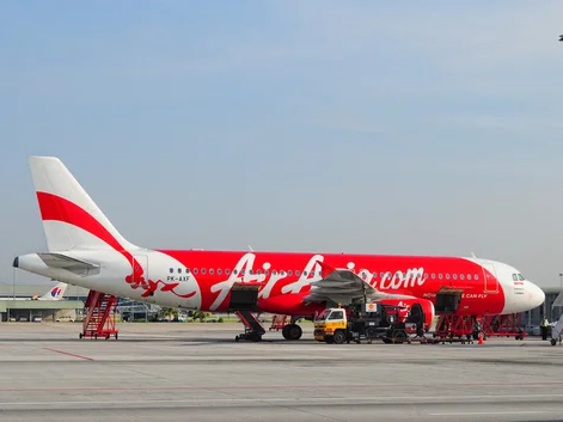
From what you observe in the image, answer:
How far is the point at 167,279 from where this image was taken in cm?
4183

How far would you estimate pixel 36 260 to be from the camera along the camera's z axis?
39.7 meters

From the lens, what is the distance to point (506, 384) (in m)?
20.3

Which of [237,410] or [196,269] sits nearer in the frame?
[237,410]

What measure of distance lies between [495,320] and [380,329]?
50.0ft

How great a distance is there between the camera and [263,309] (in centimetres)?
4421

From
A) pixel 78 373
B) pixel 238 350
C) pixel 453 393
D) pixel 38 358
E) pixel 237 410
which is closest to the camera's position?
pixel 237 410

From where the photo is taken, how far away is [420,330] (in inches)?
1673

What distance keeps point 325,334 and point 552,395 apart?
23621 millimetres

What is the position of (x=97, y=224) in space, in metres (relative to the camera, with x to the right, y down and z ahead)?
(-8.49, 0.61, 41.69)

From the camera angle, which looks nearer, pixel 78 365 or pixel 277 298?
pixel 78 365

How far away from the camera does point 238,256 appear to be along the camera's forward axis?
43.4 metres

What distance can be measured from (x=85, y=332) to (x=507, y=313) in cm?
2283

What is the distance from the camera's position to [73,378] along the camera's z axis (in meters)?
20.6

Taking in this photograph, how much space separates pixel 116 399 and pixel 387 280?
1212 inches

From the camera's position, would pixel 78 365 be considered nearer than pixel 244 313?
Yes

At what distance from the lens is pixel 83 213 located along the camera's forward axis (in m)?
41.4

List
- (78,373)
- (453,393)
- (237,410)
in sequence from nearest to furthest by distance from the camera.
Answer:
(237,410) < (453,393) < (78,373)

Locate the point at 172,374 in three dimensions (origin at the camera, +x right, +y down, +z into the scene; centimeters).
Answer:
(-264, 398, 2201)

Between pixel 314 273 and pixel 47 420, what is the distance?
31629 millimetres

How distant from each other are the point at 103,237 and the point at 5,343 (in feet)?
21.1

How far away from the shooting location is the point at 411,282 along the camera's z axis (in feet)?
152

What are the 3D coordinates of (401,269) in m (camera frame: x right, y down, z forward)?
(6.07, 2.98, 46.31)
